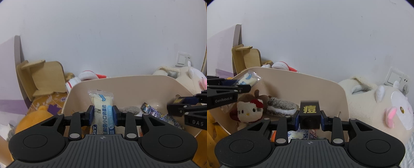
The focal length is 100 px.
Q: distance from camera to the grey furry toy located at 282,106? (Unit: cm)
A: 25.0 centimeters
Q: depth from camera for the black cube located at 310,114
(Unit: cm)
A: 12.2 centimeters
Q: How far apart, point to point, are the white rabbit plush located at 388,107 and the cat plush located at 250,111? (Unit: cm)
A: 30.0 centimeters
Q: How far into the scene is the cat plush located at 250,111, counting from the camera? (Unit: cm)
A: 18.2 centimeters
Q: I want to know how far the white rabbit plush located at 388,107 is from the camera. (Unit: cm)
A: 15.1 centimeters
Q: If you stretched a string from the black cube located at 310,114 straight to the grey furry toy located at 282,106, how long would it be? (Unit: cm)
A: 15.0 centimeters
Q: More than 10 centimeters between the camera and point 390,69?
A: Yep
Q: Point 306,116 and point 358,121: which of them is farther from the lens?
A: Point 306,116
